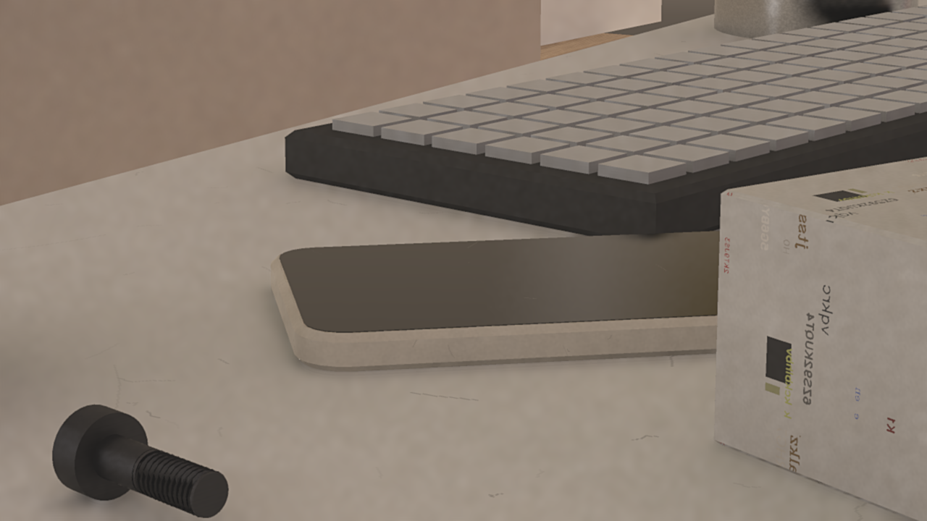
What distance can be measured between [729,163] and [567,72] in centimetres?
23.7

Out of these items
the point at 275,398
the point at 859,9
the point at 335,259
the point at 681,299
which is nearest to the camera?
the point at 275,398

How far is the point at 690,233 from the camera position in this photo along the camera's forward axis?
20.59 inches

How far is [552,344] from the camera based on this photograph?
0.446m

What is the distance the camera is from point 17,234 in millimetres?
558

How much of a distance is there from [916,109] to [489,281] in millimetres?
217

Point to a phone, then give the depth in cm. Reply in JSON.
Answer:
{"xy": [500, 301], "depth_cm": 46.3}

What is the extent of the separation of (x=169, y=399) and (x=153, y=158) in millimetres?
704

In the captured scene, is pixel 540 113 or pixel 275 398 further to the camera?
pixel 540 113

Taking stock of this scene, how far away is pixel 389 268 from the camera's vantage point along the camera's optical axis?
490mm

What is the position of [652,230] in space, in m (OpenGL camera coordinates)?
(0.046, 0.007, -0.539)

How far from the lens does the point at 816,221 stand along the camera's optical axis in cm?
36.8

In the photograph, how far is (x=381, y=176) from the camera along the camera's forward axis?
0.598 m

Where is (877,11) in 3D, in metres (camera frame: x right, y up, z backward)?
(0.165, 0.100, -0.877)

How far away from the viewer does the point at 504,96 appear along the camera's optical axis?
65.6 cm

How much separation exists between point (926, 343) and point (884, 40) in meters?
0.431

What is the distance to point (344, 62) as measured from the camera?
1252 millimetres

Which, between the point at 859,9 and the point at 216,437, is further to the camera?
the point at 859,9
